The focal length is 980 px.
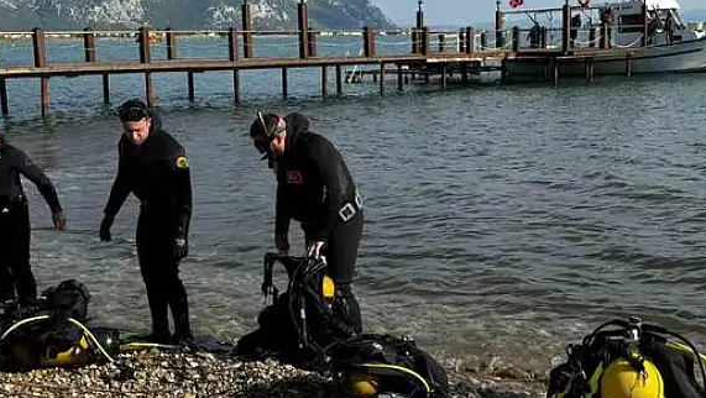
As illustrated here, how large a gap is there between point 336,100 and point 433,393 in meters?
31.5

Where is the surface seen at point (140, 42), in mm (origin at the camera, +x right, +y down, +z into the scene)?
(-6331, -4674, 30038)

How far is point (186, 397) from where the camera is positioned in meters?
6.29

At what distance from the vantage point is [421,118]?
98.2 ft

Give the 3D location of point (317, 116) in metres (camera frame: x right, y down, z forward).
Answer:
(-1.13, -2.64, 31.77)

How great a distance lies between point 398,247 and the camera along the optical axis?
41.2 ft

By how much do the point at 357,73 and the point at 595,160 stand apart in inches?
1060

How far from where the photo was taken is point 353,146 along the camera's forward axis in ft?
78.9

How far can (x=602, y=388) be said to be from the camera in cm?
437

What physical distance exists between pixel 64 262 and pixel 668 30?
34886 mm

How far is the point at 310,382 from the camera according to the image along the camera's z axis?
6.37 meters

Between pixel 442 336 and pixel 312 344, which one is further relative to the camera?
pixel 442 336

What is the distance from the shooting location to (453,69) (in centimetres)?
4531

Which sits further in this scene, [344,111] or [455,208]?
[344,111]

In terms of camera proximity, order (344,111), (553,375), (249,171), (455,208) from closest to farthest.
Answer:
(553,375)
(455,208)
(249,171)
(344,111)

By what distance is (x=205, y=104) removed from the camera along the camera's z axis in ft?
120

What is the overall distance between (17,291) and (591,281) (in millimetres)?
5829

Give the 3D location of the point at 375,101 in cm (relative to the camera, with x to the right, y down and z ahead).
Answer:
(84, -356, 3614)

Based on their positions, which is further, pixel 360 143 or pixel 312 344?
pixel 360 143

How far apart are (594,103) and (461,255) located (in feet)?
72.5

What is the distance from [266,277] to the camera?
6.91 metres

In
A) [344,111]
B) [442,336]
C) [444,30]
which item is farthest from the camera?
[444,30]

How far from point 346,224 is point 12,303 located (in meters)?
2.76
